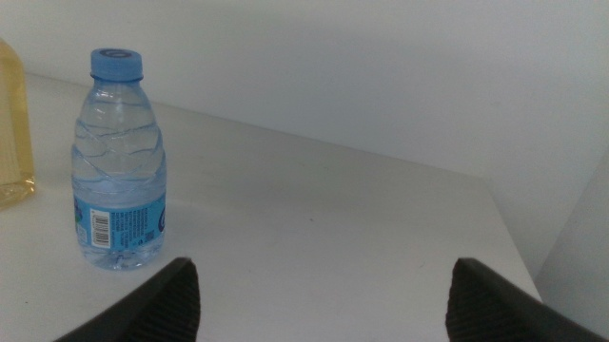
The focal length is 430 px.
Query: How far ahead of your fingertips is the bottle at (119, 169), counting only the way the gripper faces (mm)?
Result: 186mm more.
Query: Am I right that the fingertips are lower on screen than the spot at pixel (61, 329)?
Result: No.
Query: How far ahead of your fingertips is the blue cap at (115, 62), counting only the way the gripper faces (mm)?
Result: 189mm more.
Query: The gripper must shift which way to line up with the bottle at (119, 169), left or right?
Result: Left, as far as I can tell.
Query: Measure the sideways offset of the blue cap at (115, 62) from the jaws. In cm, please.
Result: 13.1cm to the left.
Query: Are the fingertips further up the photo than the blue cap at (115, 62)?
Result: No.
